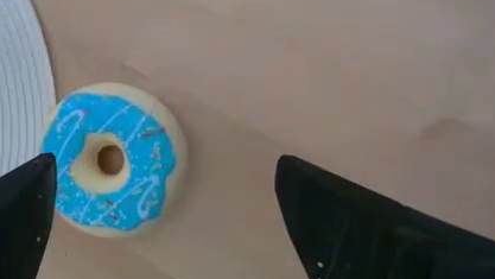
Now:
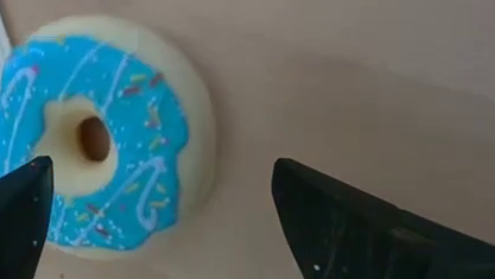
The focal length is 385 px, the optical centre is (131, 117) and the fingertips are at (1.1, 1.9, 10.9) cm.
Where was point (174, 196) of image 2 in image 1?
[161, 200]
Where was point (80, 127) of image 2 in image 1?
[100, 151]
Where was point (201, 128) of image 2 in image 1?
[181, 164]
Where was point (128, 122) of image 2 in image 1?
[141, 153]
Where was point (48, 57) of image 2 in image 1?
[95, 106]
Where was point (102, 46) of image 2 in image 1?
[131, 106]
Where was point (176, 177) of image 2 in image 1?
[164, 189]
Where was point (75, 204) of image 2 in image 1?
[97, 199]
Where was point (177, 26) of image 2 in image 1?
[175, 100]
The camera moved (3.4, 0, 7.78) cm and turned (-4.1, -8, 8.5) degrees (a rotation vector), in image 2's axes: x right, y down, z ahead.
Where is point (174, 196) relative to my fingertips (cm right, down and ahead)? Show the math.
In image 1: (161, 200)
Lens distortion: small
Without the rotation = (161, 200) rotated by (4.1, 8, -8.5) degrees = (225, 164)
Parallax in x = 225 - 174 = 51 px
Pixels from centre = 225 - 131 = 94 px
Depth = (focal length · move right - pixels from centre · move ahead) / parallax = (385 · 3.4 - 94 · 7.78) / 51 = (1309 - 731.32) / 51 = 577.68 / 51 = 11.3 cm
Right of the camera = (x - centre x) · depth / focal length = (174 - 131) · 11.3 / 385 = 1.3 cm
Down from the camera = (y - centre y) · depth / focal length = (196 - 117) · 11.3 / 385 = 2.3 cm
From the fingertips = (right, down, depth) - fingertips = (1.3, 2.3, 11.3) - (1.1, 1.9, 10.9) = (0.2, 0.4, 0.4) cm
Between the fingers? yes
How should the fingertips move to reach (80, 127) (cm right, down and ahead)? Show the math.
In image 1: (100, 151)
Lens distortion: small
Without the rotation = (100, 151) rotated by (4.1, 8, -8.5) degrees = (157, 124)
Parallax in x = 157 - 80 = 77 px
Pixels from centre = 157 - 131 = 26 px
Depth = (focal length · move right - pixels from centre · move ahead) / parallax = (385 · 3.4 - 26 · 7.78) / 77 = (1309 - 202.28) / 77 = 1106.72 / 77 = 14.4 cm
Right of the camera = (x - centre x) · depth / focal length = (80 - 131) · 14.4 / 385 = -1.9 cm
Down from the camera = (y - centre y) · depth / focal length = (127 - 117) · 14.4 / 385 = 0.4 cm
From the fingertips = (right, down, depth) - fingertips = (-1.9, 0.4, 14.4) - (1.1, 1.9, 10.9) = (-3.0, -1.5, 3.5) cm
Between the fingers? no
